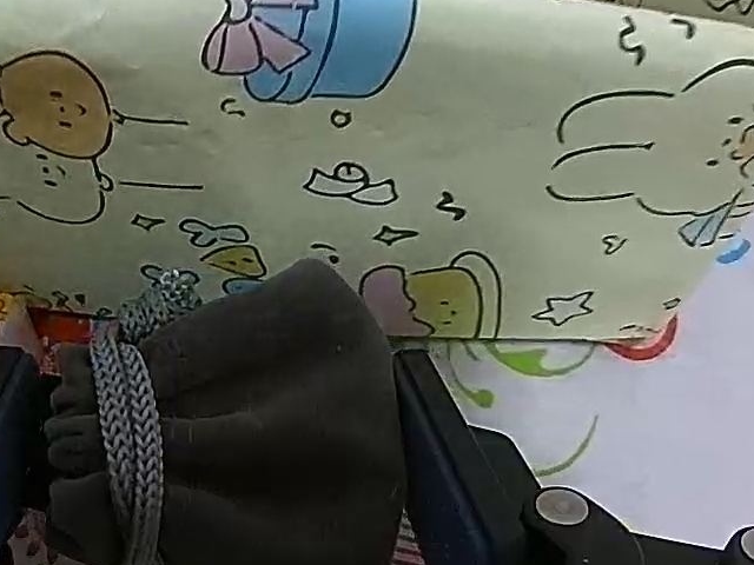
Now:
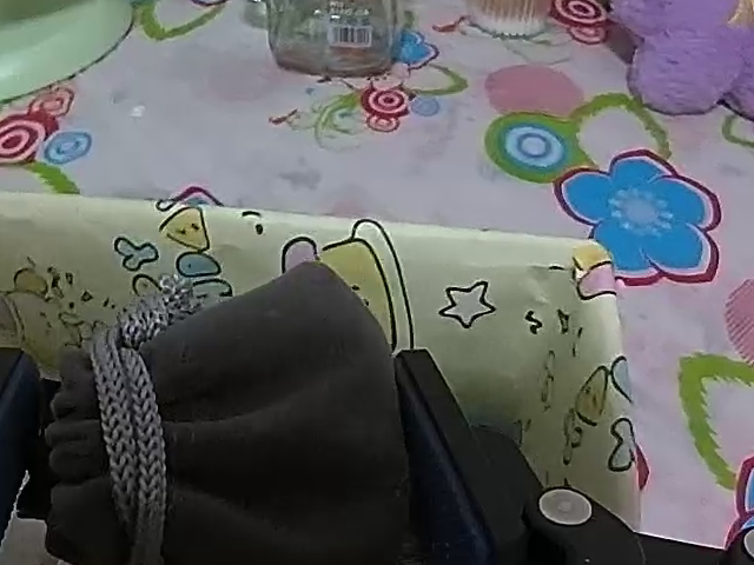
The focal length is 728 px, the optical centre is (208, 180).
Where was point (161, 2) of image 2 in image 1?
out of view
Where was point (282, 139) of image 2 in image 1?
out of view
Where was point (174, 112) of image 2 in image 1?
out of view
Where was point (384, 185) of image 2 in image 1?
out of view
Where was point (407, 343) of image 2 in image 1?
out of view
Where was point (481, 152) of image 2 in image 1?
out of view
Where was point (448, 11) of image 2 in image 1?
out of view
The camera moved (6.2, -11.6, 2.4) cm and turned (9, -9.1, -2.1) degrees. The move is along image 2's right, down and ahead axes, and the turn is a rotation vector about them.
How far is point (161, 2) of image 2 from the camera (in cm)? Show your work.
Same point in image 1: out of view, so can't triangulate
Depth by eye ~ 51.0 cm
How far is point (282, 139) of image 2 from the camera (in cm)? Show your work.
Same point in image 1: out of view, so can't triangulate
Depth by eye ~ 36.9 cm
